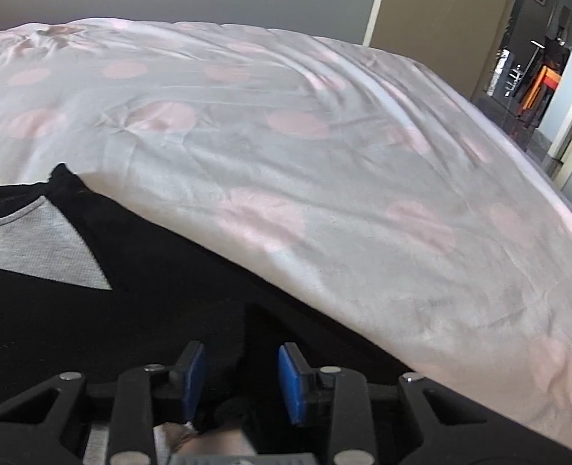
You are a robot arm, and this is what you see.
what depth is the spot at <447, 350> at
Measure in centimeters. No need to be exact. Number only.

24

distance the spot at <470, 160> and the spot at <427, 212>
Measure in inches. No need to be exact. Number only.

8

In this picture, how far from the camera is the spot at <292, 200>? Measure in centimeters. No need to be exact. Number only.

32

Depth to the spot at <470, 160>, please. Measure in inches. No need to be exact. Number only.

19

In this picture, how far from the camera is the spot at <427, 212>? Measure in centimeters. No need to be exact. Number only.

35

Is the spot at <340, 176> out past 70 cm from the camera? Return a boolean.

False

